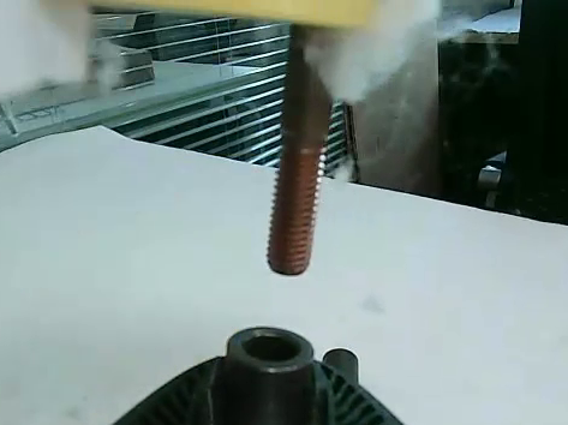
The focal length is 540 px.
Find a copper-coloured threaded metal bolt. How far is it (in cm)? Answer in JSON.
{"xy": [306, 113], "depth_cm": 10.5}
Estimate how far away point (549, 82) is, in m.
0.669
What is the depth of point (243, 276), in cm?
37.1
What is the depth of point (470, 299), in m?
0.340
